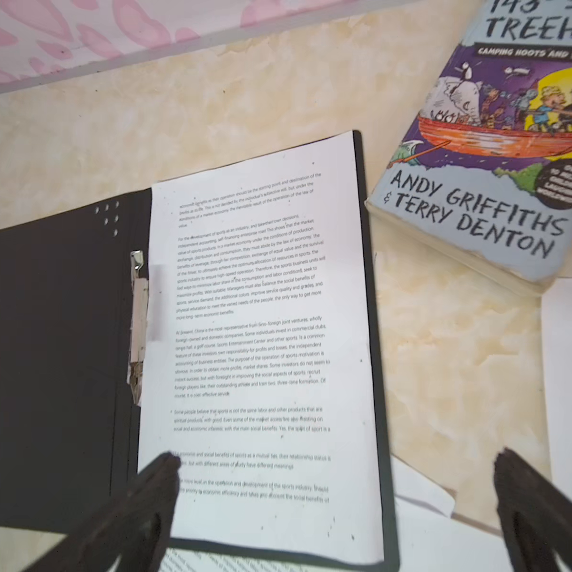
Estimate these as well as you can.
If the aim is to nudge the book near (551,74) so it ends up further from the clip, should the gripper contact the book on its right or left side from the camera's perspective?
[A] right
[B] left
[B]
At a constant speed, which of the book or the clip would the camera reach sooner if heading straight for it?
[A] the book
[B] the clip
[A]
To touch the clip, would the camera have to travel farther than the book is from it?
[A] yes
[B] no
[A]
To shift the view from the clip toward the book, should the camera pan left or right?
[A] left
[B] right
[B]
